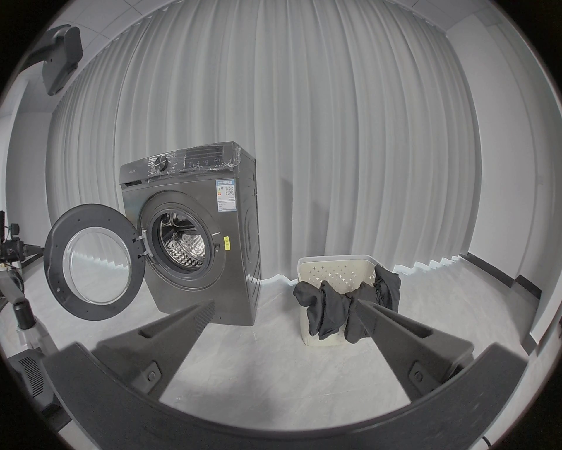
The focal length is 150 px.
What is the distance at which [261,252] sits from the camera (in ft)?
3.362

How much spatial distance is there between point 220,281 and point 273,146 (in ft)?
2.667

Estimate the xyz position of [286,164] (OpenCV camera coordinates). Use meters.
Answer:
(0.027, -0.370, 0.894)

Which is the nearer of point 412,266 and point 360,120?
point 360,120

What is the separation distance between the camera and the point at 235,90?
76.1 cm

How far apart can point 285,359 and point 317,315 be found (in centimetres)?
32.7

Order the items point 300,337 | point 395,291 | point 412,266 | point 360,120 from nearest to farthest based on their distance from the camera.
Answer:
point 395,291 → point 300,337 → point 360,120 → point 412,266

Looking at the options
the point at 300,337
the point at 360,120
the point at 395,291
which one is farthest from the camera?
the point at 360,120

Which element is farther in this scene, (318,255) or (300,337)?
(318,255)

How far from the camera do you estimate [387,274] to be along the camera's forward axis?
48.6cm

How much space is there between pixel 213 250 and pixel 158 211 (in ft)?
0.973

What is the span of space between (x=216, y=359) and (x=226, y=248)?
1.699 feet

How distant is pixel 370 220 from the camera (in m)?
0.960

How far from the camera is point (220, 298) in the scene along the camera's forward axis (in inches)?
25.04

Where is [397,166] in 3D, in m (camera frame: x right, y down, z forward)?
(0.797, -0.401, 0.848)

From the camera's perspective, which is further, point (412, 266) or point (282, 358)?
point (412, 266)

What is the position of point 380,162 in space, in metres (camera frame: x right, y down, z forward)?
(0.640, -0.407, 0.843)

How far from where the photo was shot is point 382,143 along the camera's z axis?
80.2 cm

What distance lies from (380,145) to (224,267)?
3.724ft

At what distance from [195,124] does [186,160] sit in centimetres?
59.1

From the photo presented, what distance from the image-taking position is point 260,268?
39.75 inches

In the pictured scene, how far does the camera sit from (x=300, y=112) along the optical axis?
782 mm

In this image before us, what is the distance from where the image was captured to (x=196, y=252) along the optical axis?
828 mm
